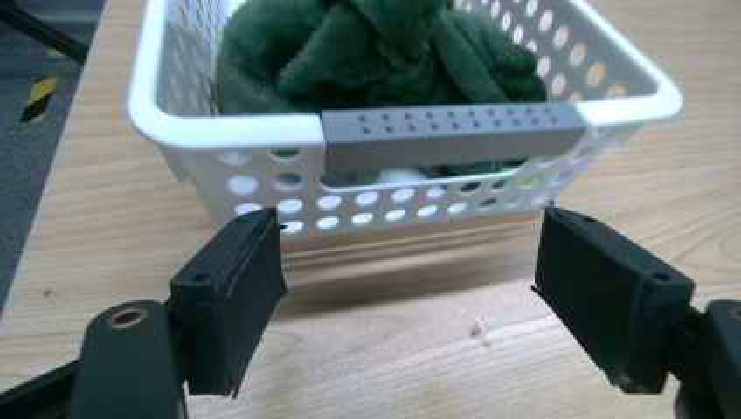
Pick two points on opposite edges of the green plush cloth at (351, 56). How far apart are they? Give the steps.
Actual size ≈ 13.6 cm
Opposite edges: (219, 56), (533, 56)
Size in the image = 533 - 219 = 314 px
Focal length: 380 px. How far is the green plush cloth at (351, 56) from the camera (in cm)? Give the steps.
Depth = focal length * actual size / size in the image = 380 * 13.6 / 314 = 16.5 cm
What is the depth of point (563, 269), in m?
0.090
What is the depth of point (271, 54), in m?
0.156
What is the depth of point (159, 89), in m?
0.110
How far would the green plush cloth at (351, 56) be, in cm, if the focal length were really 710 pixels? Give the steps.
Depth = focal length * actual size / size in the image = 710 * 13.6 / 314 = 30.8 cm
